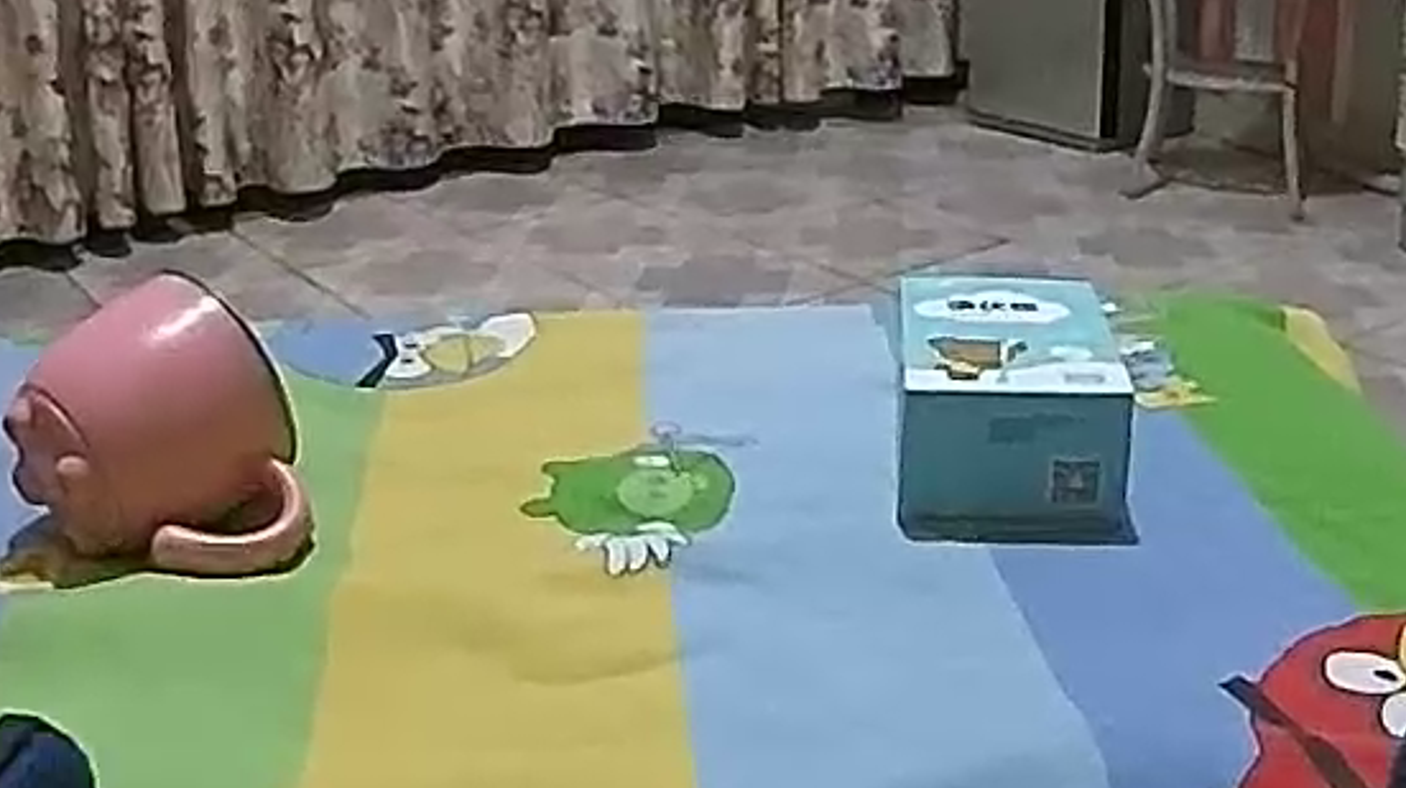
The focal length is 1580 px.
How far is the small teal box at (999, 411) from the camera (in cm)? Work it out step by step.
Actual span ~ 7.4 cm
Edge pixels: (896, 411), (1136, 411)
Apparent span = 1136 - 896 = 240 px
Distance from the camera = focal length * actual span / apparent span = 1580 * 7.4 / 240 = 48.7 cm
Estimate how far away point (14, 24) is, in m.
2.279
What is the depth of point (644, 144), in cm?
309.0
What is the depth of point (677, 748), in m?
0.375
